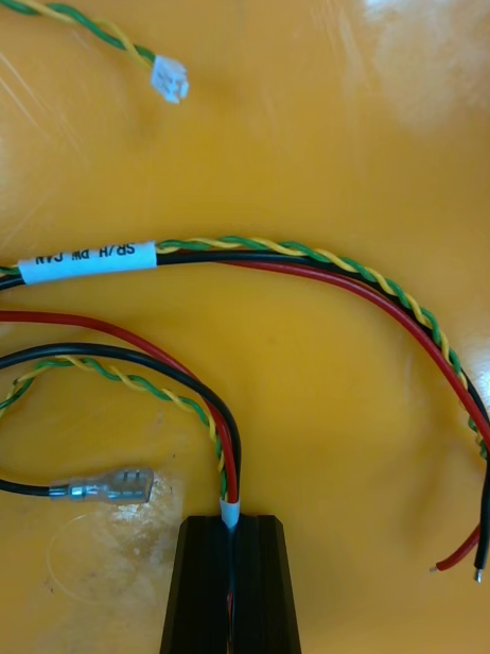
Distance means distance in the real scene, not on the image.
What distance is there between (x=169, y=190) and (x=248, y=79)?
2.2cm

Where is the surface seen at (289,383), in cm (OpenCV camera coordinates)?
(0.9, 1.2, 8.6)

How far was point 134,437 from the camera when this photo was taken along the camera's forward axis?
0.288 ft

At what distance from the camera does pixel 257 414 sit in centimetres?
8.8

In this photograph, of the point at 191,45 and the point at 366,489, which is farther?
the point at 366,489

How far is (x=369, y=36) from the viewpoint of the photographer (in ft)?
0.215

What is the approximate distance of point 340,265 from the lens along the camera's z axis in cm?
7.5

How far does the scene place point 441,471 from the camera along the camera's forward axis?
9.8 centimetres

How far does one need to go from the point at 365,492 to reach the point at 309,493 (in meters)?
0.013

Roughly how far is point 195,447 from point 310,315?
0.037m

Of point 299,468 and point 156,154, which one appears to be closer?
point 156,154

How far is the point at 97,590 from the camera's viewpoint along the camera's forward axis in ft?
0.338

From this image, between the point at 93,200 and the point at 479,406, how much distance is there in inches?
3.29

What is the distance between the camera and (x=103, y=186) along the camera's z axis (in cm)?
7.0

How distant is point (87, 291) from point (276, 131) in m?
0.043

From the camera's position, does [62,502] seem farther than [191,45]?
Yes

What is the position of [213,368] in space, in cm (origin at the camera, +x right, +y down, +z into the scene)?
(-0.6, 0.8, 8.4)

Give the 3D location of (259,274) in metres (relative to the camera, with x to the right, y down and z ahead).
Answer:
(0.003, -0.010, 0.077)

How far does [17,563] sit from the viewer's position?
97 millimetres

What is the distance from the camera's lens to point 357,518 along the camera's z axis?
101 millimetres
